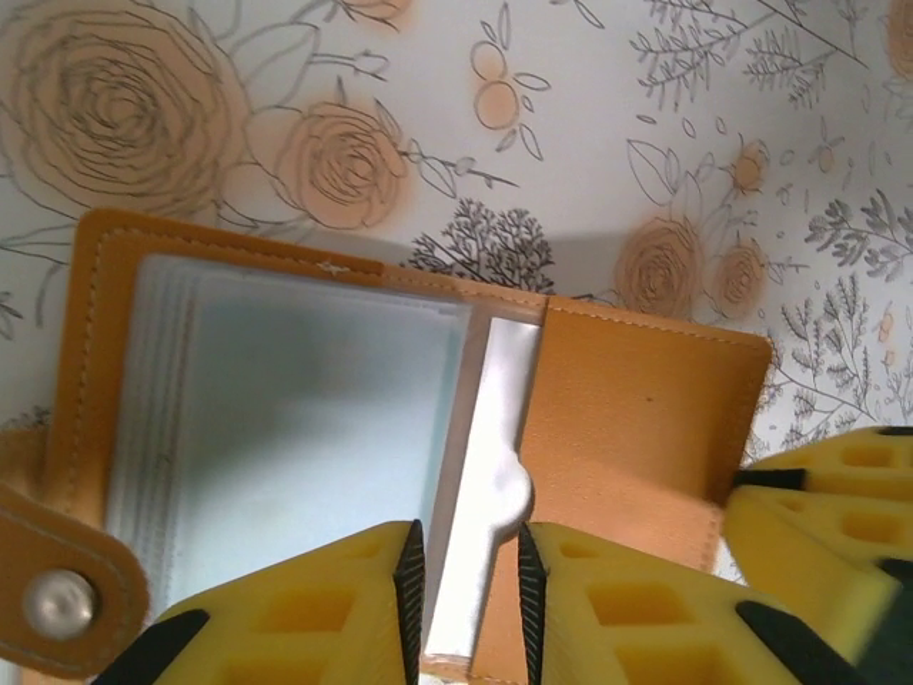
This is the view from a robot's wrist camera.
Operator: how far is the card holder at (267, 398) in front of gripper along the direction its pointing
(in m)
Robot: 0.02 metres in the pointing direction.
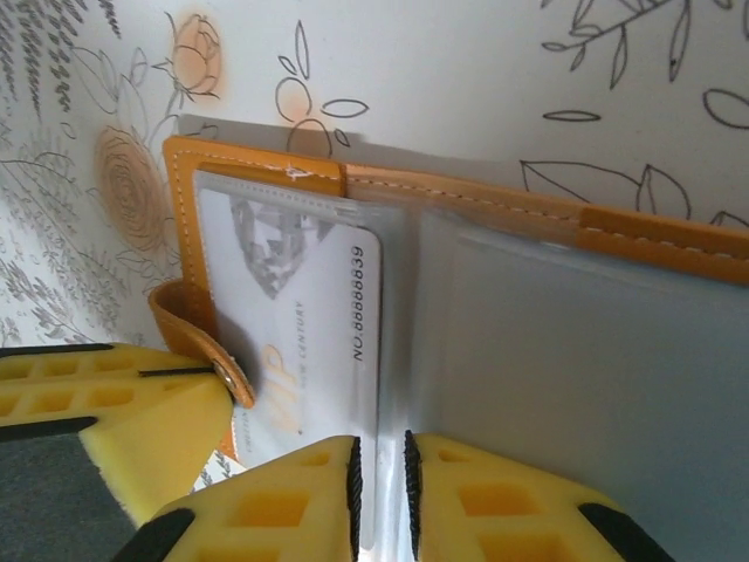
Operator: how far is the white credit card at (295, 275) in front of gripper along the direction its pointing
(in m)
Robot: 0.02 metres in the pointing direction.
